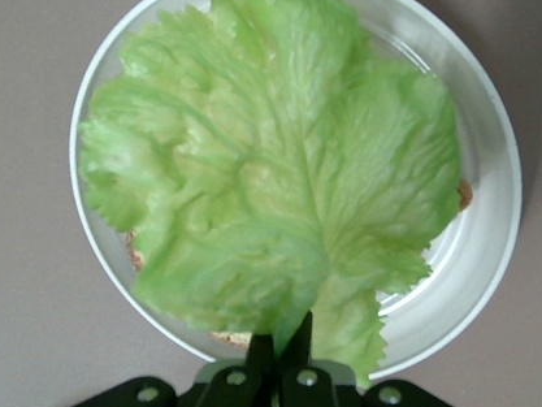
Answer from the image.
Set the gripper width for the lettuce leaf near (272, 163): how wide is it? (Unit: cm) 10.6
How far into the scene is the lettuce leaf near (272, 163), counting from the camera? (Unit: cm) 13.7
